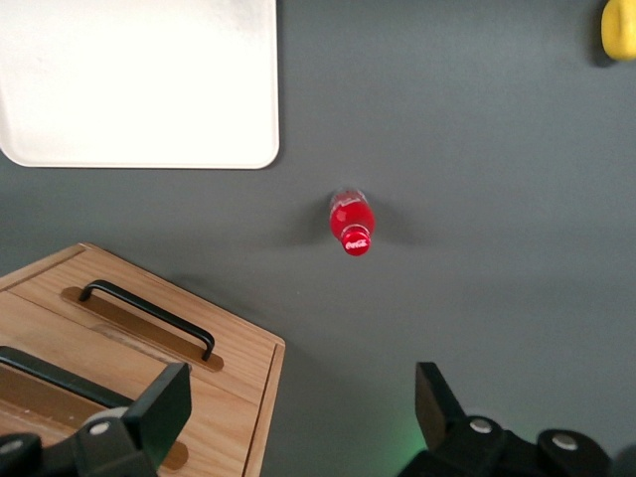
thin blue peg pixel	No thin blue peg in view.
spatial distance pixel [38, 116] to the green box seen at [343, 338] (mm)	Can't see any green box.
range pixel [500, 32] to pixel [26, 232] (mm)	708
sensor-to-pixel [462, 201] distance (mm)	544
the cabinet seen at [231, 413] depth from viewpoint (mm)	414
